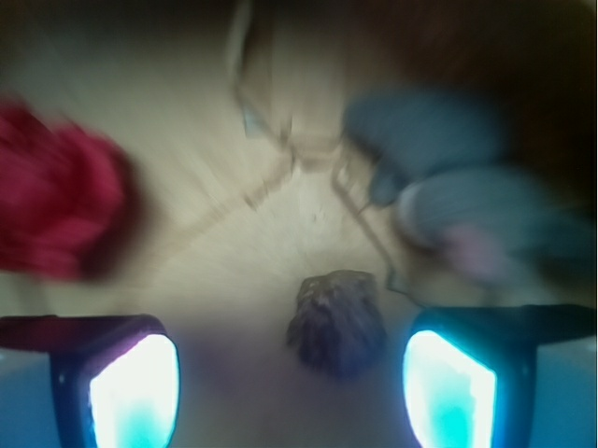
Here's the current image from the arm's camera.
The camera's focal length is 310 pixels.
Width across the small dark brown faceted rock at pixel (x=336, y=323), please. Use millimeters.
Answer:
34mm
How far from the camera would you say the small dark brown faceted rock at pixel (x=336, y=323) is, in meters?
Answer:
0.104m.
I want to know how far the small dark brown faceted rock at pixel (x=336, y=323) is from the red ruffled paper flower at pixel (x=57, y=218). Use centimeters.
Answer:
Straight line: 9.2cm.
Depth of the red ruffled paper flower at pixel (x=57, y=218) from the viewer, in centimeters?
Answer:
About 8.4cm from the camera.
